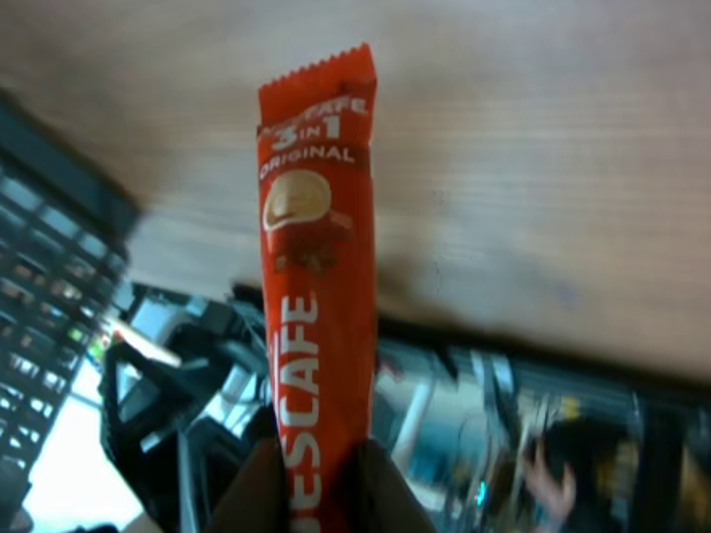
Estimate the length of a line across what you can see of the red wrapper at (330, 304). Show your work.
Real size ≈ 2.0 cm
Edge pixels: (266, 304), (373, 304)
Size in the image = 373 − 266 = 107 px
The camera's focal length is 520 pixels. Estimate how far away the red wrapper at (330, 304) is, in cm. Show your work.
Distance = focal length × real size ÷ size in the image = 520 × 2.0 ÷ 107 = 9.7 cm
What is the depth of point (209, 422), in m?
0.256
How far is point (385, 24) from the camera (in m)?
0.192
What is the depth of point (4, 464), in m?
0.387
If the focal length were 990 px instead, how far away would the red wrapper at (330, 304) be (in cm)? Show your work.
Distance = focal length × real size ÷ size in the image = 990 × 2.0 ÷ 107 = 18.5 cm
